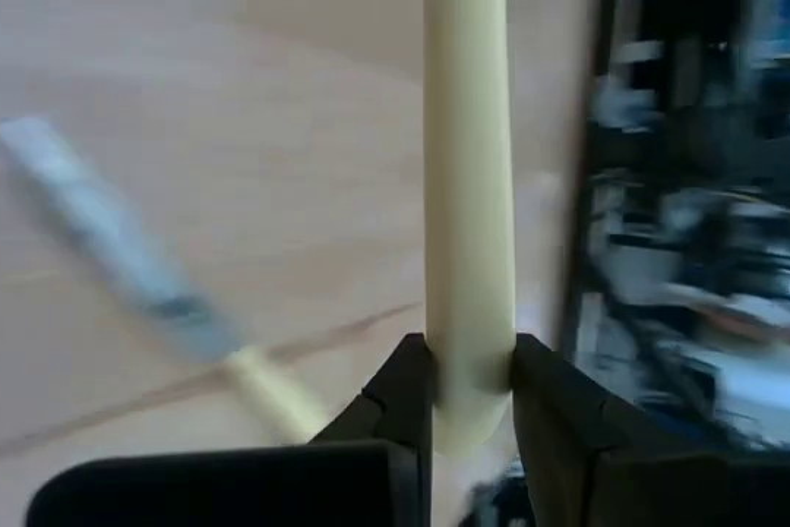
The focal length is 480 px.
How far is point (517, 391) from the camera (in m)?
0.098
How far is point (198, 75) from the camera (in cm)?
17.0
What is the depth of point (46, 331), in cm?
14.2
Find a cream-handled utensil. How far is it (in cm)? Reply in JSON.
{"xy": [468, 220], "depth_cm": 9.5}
